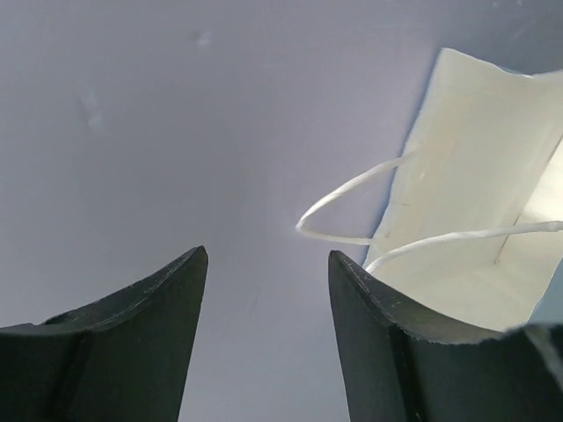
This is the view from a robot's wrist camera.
**Question:** How far does the camera sit from the spot at <226, 112>? I need it in centimeters. Number only.
**Answer:** 16.4

**Question:** what's the real distance the spot at <546, 207> to the spot at <226, 112>
I need it in centimeters. Number only.
**Answer:** 40.0

**Question:** Is the distance from the camera to the spot at <69, 120> smaller than the distance from the camera to the spot at <198, 114>? (Y/N)
**Answer:** Y.

**Question:** i need the depth for the spot at <263, 174>
I need it in centimeters. Number only.
**Answer:** 19.0

**Question:** Quick check: how far is the spot at <472, 208> from the spot at <263, 174>? I need it in centimeters. Number only.
**Answer:** 23.6

**Question:** How far from the camera would you say the spot at <472, 208> is? I need it in centimeters. Number only.
**Answer:** 32.5

